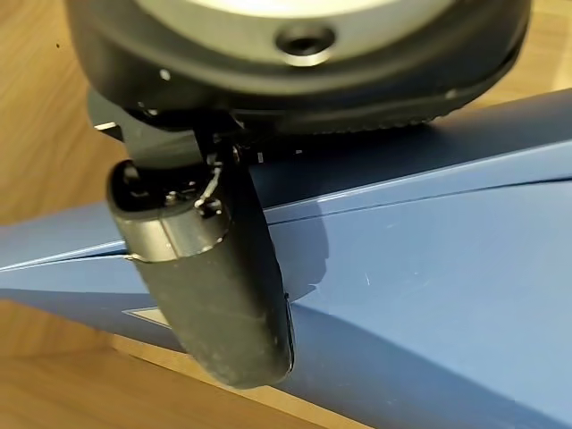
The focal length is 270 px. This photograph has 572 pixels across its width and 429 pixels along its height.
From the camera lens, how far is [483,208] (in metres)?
0.080

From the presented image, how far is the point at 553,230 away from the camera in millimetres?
79

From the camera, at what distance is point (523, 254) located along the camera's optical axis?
0.285 ft

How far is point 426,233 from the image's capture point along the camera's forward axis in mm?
87

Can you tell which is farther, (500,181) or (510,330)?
(510,330)

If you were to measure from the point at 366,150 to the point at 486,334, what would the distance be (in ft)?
0.305

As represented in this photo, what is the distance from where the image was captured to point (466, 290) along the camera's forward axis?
0.326ft

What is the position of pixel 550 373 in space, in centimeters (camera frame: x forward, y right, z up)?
(11.0, 11.1, -6.3)

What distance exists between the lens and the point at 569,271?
0.085m

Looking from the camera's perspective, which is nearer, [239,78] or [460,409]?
[239,78]

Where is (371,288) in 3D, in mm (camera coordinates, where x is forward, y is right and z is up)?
(101, 32, -24)

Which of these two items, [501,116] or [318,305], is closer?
[501,116]

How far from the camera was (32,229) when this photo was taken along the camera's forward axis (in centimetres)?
11.1

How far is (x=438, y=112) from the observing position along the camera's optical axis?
0.060 meters

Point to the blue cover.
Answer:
(428,294)

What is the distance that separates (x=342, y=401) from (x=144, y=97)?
172mm

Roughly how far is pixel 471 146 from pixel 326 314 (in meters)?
0.076

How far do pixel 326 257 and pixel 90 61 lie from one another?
0.077 meters
